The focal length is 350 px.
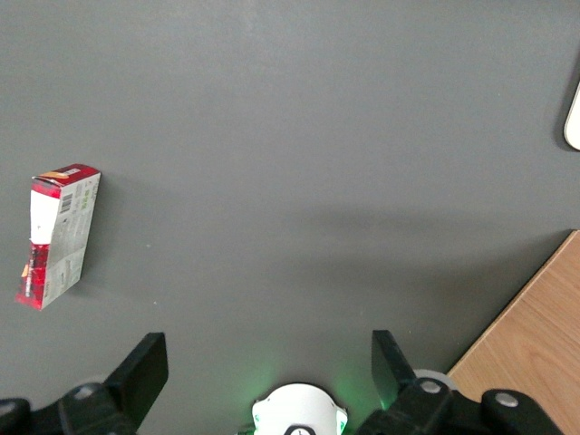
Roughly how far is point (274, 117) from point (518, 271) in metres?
0.477

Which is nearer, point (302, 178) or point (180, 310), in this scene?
point (302, 178)

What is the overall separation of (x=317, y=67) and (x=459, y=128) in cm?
22.7

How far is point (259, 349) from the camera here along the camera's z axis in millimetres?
662

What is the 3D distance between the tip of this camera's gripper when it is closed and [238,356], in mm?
553

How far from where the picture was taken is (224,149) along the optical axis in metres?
0.545

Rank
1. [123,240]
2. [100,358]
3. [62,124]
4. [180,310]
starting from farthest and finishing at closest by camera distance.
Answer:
[100,358] > [180,310] > [123,240] > [62,124]

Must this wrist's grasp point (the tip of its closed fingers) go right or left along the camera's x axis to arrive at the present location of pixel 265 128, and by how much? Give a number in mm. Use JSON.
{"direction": "left", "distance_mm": 28}

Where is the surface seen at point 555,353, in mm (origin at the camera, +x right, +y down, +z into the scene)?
(343, 172, 457)

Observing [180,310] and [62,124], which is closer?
[62,124]

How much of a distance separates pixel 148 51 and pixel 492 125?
20.26 inches

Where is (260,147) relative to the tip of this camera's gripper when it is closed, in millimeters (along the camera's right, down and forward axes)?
(-37, -168, 378)

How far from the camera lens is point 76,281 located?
2.022 ft

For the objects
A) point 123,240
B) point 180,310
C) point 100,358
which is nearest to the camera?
point 123,240

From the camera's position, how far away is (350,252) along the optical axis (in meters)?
0.591

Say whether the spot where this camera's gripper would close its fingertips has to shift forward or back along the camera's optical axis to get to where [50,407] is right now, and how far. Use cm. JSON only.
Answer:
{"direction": "back", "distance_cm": 5.7}

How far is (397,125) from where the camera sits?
1.712 feet

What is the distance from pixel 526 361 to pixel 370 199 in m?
0.315

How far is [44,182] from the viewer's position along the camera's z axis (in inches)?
18.57

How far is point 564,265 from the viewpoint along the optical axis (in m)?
0.534

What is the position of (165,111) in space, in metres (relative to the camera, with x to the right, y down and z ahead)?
(-0.193, -0.167, 0.531)

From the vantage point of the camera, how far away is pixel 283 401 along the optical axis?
0.657m

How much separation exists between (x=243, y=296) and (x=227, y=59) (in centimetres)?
38.8

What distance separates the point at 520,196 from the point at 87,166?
0.690 m

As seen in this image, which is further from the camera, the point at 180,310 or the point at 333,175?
the point at 180,310

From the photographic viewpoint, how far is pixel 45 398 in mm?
725

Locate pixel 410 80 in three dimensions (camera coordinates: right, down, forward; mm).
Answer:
(168, -203, 501)
